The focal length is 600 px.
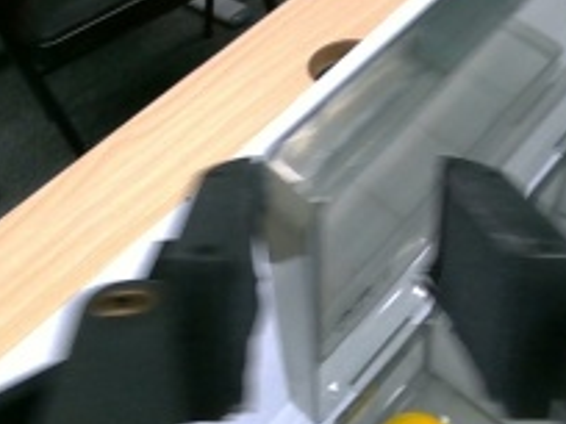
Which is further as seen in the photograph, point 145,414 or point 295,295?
point 295,295

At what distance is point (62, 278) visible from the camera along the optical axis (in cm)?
32.6

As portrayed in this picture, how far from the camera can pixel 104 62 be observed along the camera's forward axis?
155.5 centimetres

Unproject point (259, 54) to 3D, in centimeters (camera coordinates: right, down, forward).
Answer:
(-1.6, -10.9, 41.5)

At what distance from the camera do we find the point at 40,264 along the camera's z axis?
1.100 feet

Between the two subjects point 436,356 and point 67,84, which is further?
point 67,84

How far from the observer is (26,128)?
1429 millimetres

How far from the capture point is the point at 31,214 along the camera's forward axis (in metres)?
0.36

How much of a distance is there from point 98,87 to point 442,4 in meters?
1.48

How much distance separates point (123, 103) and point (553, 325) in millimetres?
1452

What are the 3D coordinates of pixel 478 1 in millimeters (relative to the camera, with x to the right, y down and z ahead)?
(45, -48, 135)

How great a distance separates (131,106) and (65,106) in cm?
17.2

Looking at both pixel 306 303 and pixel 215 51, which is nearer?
pixel 306 303

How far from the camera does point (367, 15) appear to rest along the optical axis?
424 mm

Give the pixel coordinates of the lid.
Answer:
(495, 42)

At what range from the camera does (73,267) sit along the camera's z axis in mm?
329

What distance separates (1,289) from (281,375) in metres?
0.17

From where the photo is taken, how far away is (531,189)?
0.745 ft
